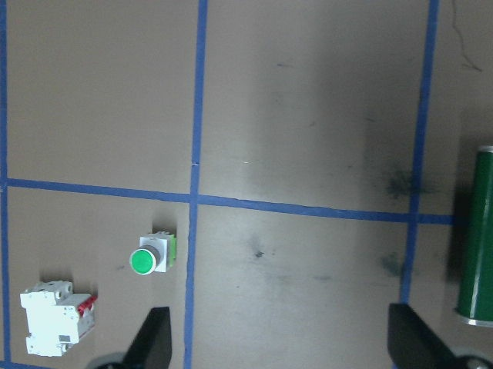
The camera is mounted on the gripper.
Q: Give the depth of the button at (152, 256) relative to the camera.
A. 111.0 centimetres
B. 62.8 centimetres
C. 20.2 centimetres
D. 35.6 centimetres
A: D
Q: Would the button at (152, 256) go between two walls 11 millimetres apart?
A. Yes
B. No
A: B
